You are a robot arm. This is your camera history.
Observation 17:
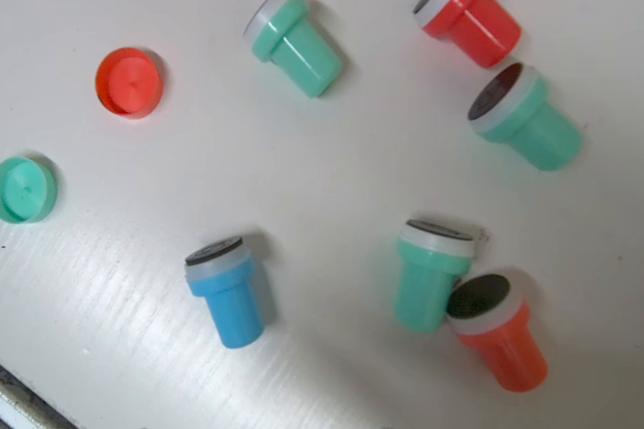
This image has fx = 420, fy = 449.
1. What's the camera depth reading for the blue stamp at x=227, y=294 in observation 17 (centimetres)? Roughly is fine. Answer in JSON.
{"value_cm": 16}
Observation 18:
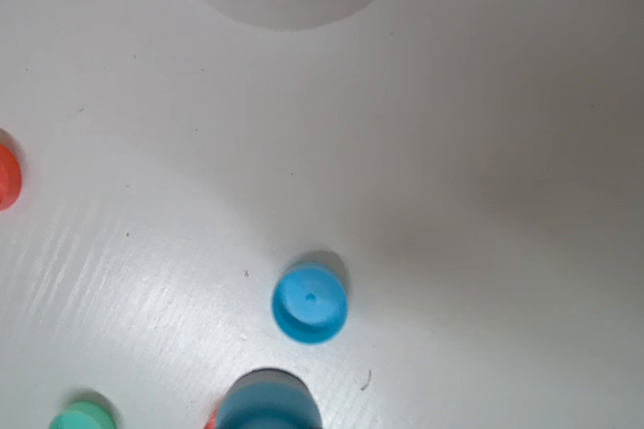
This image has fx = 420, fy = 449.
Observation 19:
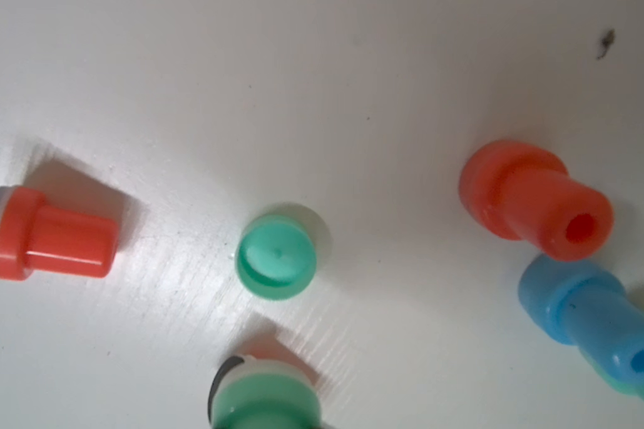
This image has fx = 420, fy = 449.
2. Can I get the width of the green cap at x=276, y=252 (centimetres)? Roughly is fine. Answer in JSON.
{"value_cm": 3}
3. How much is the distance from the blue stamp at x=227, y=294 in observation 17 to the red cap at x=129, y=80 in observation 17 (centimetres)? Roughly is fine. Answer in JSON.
{"value_cm": 10}
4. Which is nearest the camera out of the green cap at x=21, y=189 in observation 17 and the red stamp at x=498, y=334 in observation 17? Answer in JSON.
{"value": "red stamp"}
